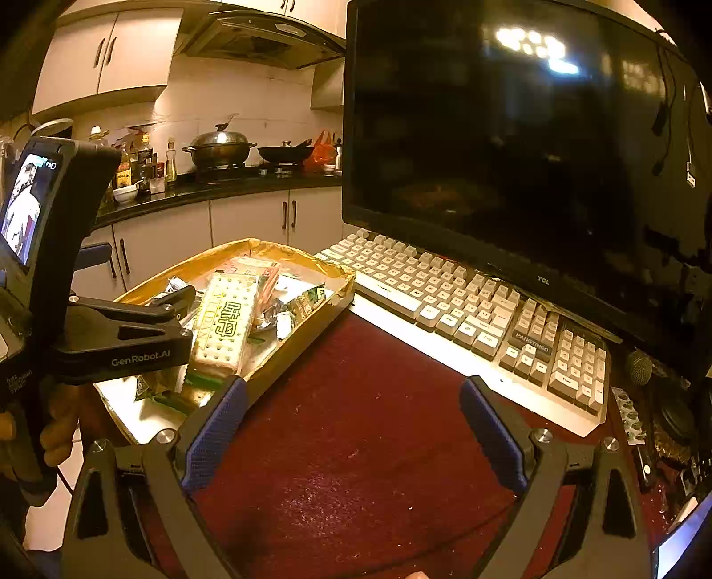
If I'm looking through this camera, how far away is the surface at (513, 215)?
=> 30.7 cm or so.
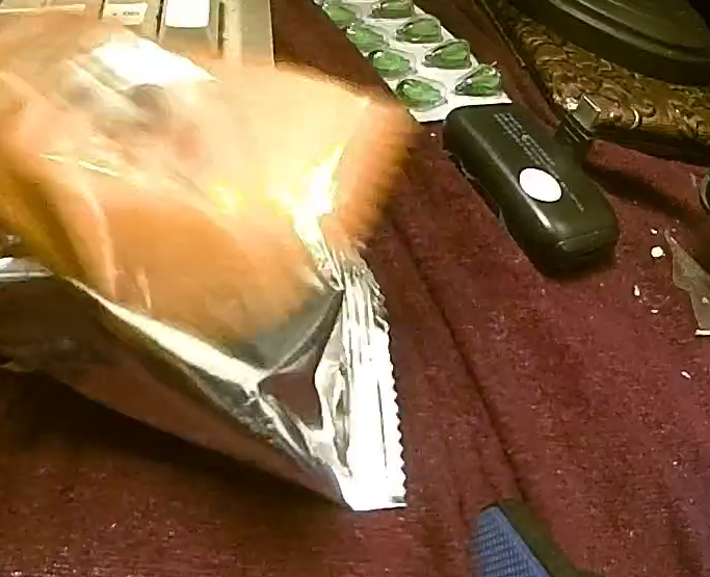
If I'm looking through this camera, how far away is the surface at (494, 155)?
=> 17.3 cm or so.
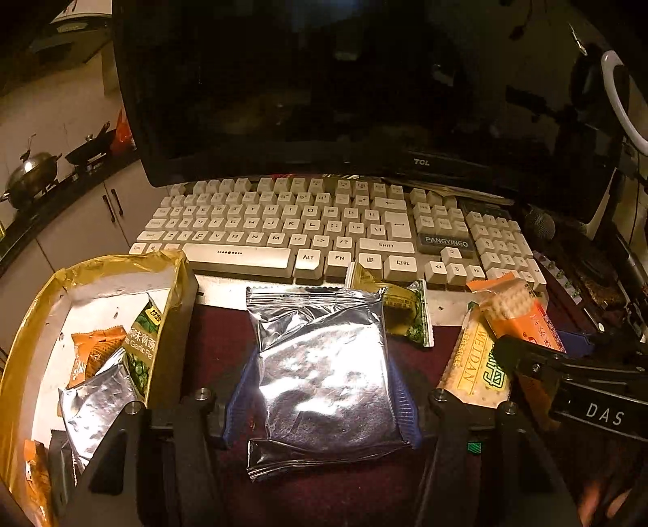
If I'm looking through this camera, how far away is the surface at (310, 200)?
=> 23.6 cm or so.
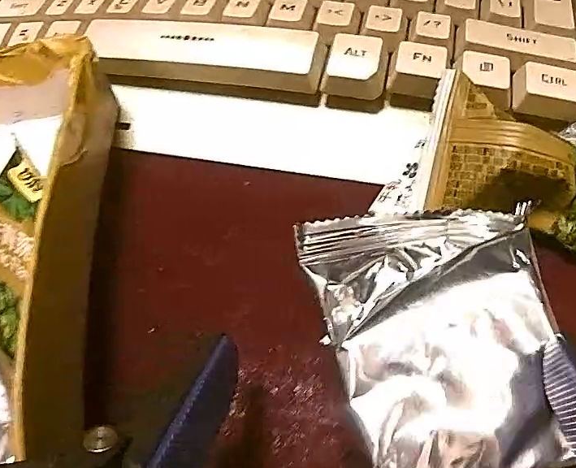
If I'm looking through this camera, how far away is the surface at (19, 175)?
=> 15.7 cm or so.
